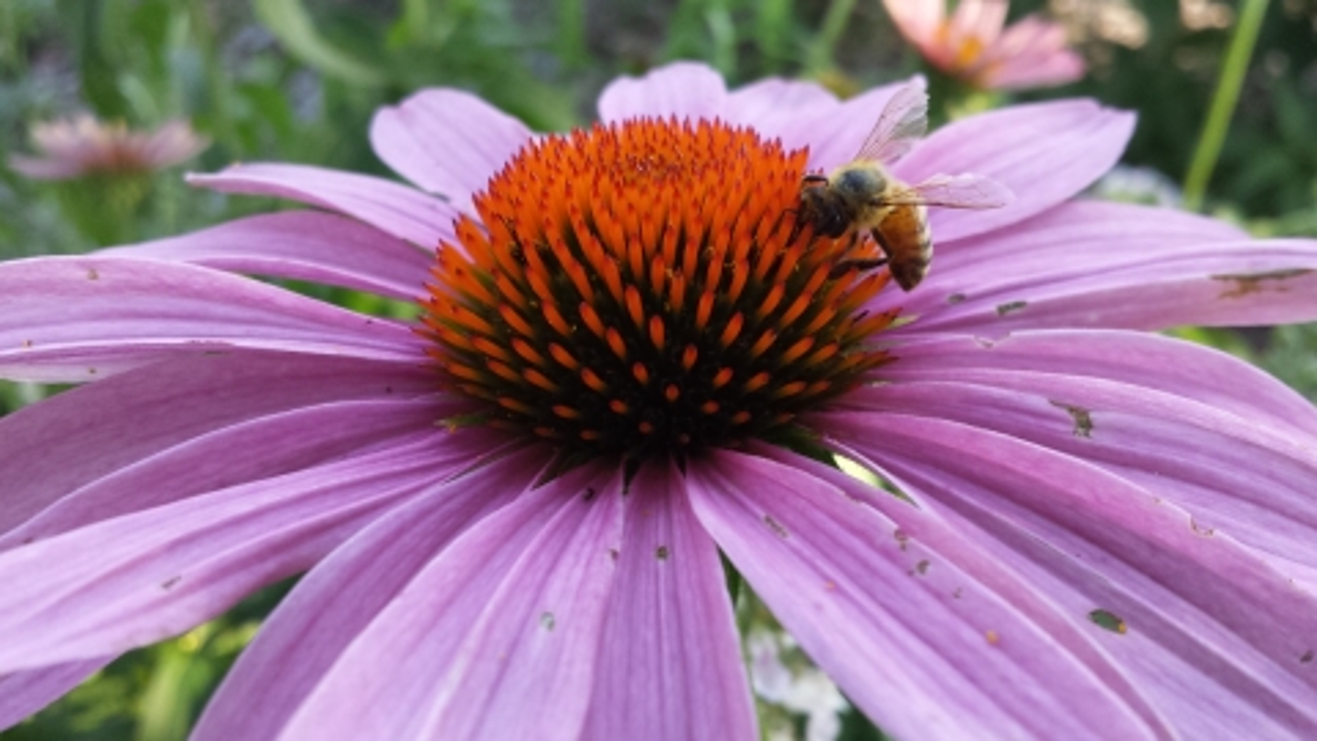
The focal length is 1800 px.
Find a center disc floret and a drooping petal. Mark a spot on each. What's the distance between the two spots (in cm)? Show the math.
Center disc floret: at (646, 292), depth ≈ 13.5 cm
Drooping petal: at (1057, 251), depth ≈ 14.7 cm
Difference across the image ≈ 3.4 cm
Depth difference = 14.7 - 13.5 = 1.2 cm
Total distance = sqrt(difference across the image^2 + depth difference^2) = sqrt(3.4^2 + 1.2^2) = 3.6 cm
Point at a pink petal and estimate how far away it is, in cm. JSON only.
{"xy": [980, 572], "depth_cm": 10.9}
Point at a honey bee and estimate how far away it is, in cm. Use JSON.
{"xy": [890, 196], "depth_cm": 14.1}
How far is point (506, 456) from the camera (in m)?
0.132
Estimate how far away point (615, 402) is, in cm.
12.9
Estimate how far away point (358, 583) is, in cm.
11.4
